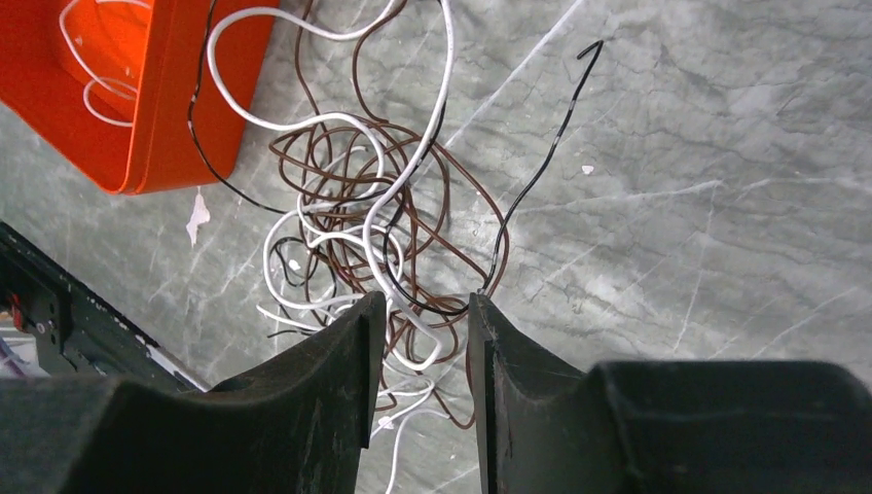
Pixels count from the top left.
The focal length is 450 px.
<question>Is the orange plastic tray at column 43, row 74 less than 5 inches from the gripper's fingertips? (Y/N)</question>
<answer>N</answer>
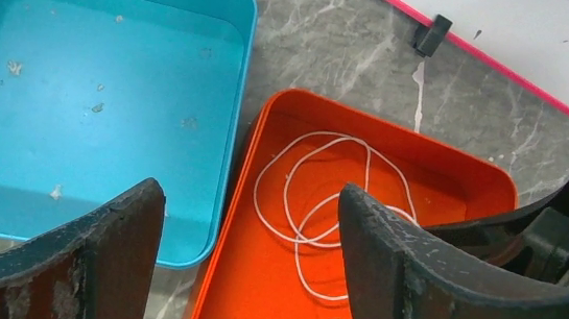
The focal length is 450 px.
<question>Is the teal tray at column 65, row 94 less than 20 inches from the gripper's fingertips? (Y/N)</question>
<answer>Y</answer>
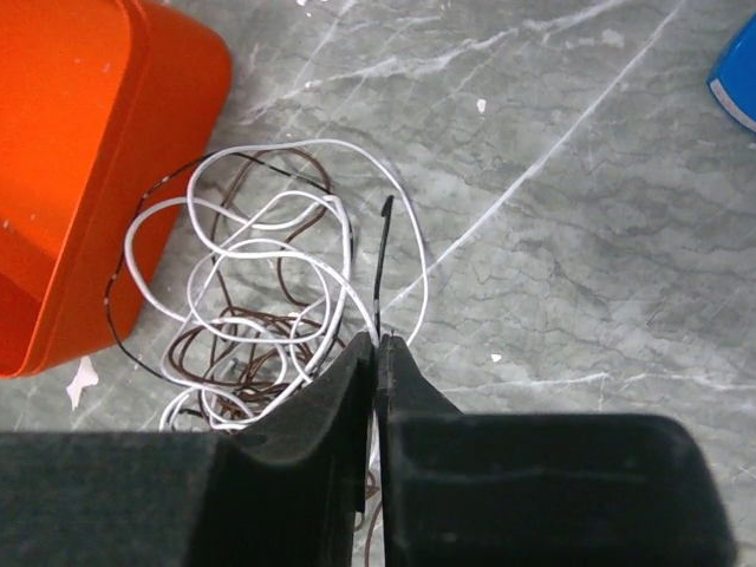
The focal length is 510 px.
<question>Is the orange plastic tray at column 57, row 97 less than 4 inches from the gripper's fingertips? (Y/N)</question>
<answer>N</answer>
